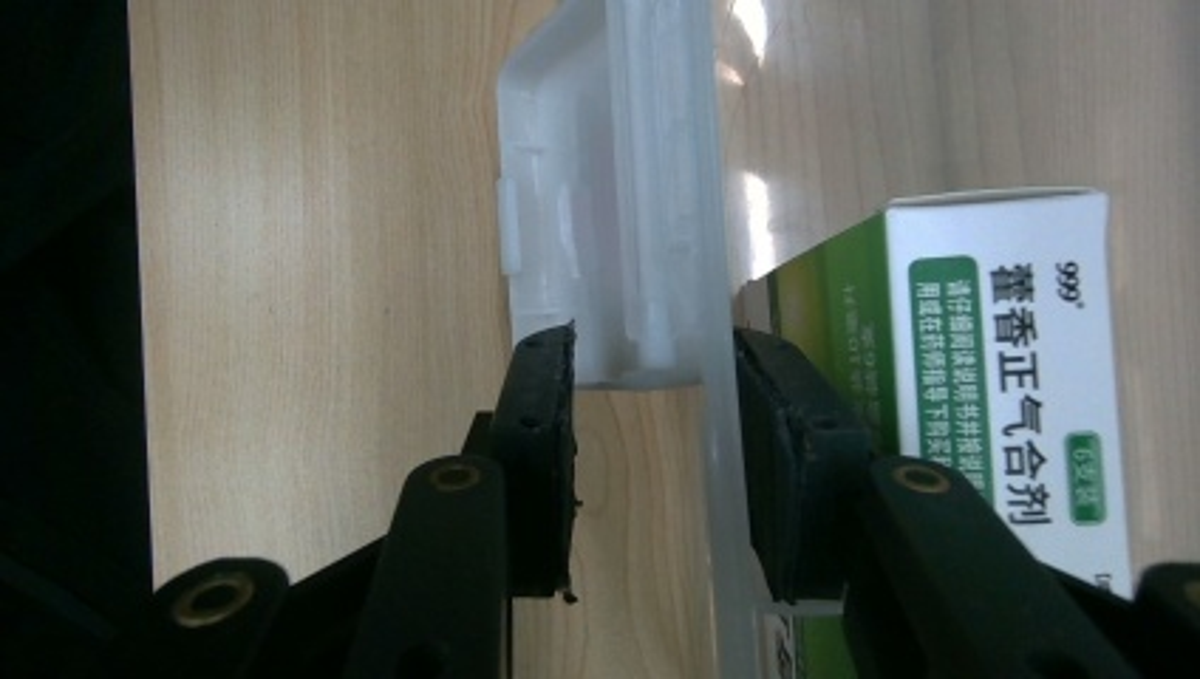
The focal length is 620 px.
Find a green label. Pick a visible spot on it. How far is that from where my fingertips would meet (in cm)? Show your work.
Where the fingertips would meet: pixel (647, 375), depth ≈ 11.2 cm
Green label: pixel (943, 278), depth ≈ 8.0 cm
Forward = object depth - fingertip depth = 8.0 - 11.2 = -3.2 cm
Right of the fingertips ≈ 3.6 cm
Down from the fingertips ≈ -1.4 cm
Distance = √(forward² + right² + down²) = √((-3.2)² + 3.6² + (-1.4)²) = 5.0 cm
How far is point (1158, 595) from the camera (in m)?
0.055
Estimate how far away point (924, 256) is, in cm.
8.0
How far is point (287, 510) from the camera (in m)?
0.177
